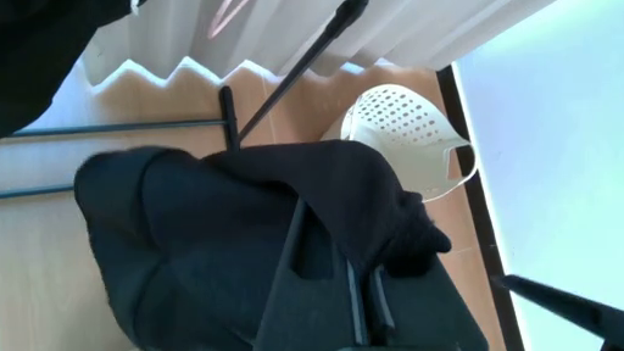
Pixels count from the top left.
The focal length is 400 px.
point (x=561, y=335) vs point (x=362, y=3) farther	point (x=561, y=335)
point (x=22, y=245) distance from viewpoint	1.03 m
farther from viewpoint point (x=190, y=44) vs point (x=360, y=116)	point (x=360, y=116)
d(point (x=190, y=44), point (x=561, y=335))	1.59 m
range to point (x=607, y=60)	1.16 m
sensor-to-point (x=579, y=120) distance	1.26 m
